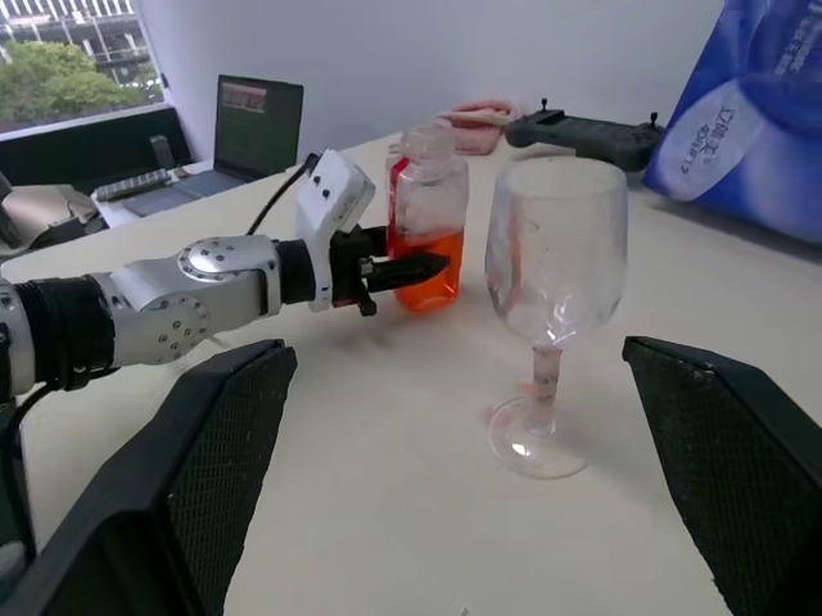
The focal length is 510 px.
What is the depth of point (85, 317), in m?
0.284
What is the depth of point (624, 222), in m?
0.235
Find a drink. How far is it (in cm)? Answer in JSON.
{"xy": [424, 298], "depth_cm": 42.6}
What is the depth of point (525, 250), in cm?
23.5
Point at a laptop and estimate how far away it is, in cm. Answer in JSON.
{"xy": [258, 112], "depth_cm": 100.4}
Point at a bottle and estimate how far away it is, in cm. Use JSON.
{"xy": [427, 173], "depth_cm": 35.3}
